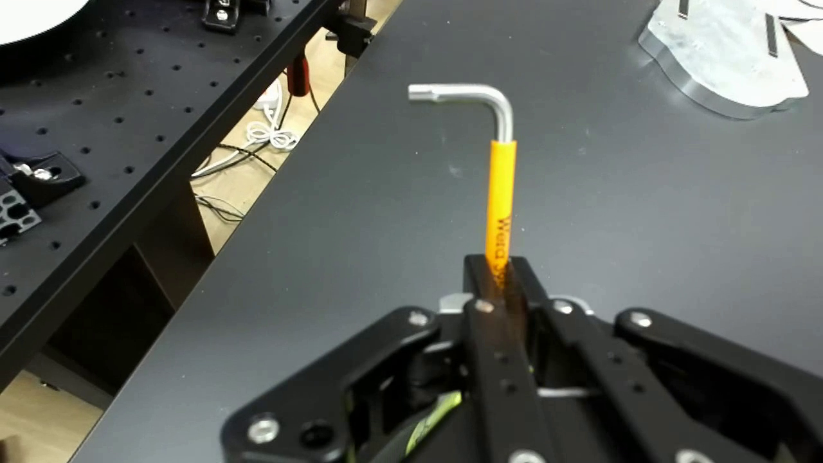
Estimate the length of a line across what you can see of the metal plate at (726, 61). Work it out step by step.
True size ≈ 16.8 cm
Edges: (654, 59), (796, 59)
Size in pixels = 796 - 654 = 142 px
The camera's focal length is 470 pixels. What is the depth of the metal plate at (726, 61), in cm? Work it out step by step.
Depth = focal length × true size / size in pixels = 470 × 16.8 / 142 = 55.6 cm
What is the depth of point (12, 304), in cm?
24.6
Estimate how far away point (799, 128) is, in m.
0.514
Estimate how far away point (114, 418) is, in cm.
25.2
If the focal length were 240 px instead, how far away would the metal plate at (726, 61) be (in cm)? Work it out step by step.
Depth = focal length × true size / size in pixels = 240 × 16.8 / 142 = 28.4 cm
